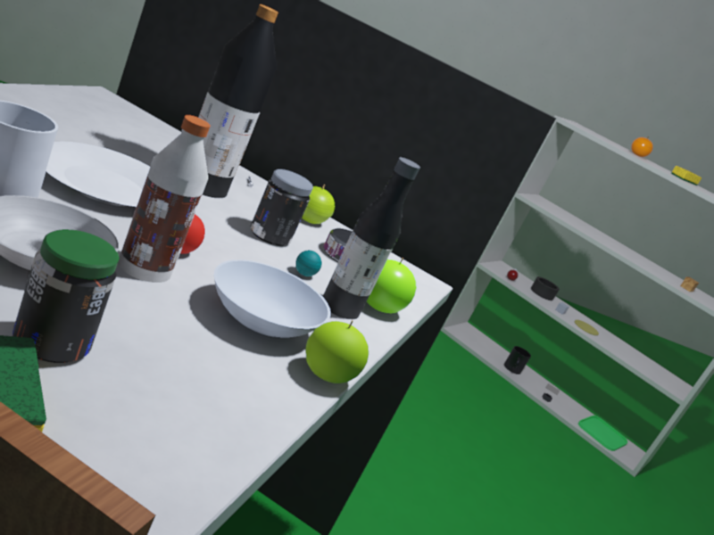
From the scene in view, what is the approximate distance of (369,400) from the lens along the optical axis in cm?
150.0

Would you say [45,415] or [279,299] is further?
[279,299]

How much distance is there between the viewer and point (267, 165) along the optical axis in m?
1.473

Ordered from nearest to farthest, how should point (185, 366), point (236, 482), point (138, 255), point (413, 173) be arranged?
1. point (236, 482)
2. point (185, 366)
3. point (138, 255)
4. point (413, 173)

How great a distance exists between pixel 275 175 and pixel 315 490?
0.798 metres

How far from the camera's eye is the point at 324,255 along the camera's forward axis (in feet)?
3.904

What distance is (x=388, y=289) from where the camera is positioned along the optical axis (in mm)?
1042

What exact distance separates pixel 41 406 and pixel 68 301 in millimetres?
100

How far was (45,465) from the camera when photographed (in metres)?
0.401

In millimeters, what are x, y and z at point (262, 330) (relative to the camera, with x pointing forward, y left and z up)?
(845, 109, -73)

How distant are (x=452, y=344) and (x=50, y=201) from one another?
7.027ft

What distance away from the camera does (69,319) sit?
64.6cm

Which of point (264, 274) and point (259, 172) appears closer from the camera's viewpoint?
point (264, 274)

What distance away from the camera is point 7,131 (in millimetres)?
813

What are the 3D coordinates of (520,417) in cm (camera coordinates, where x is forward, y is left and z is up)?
(253.3, -57.1, -52.4)

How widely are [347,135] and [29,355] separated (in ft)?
2.891

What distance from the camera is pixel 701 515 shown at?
2.458 metres
